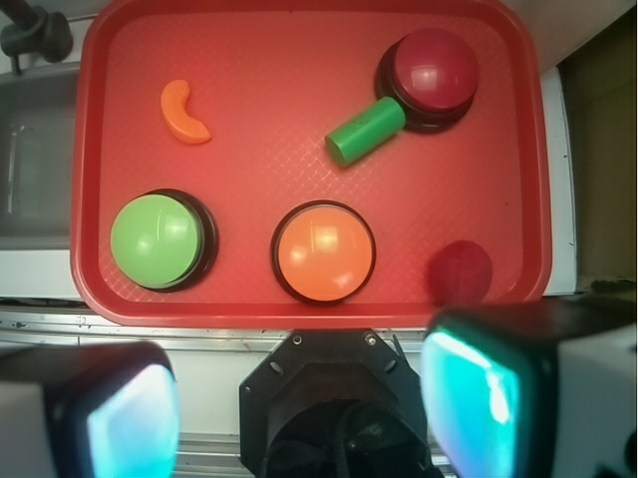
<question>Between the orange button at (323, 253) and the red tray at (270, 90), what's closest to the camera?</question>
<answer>the orange button</answer>
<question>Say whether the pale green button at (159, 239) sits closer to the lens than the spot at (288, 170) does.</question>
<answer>yes</answer>
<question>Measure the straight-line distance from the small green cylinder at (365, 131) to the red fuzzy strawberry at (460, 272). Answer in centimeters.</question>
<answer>approximately 13.5 cm</answer>
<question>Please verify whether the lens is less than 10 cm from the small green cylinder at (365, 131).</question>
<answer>no</answer>
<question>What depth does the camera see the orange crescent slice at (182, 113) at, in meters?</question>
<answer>approximately 0.287 m</answer>
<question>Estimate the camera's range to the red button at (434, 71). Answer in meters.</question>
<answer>approximately 0.263 m</answer>
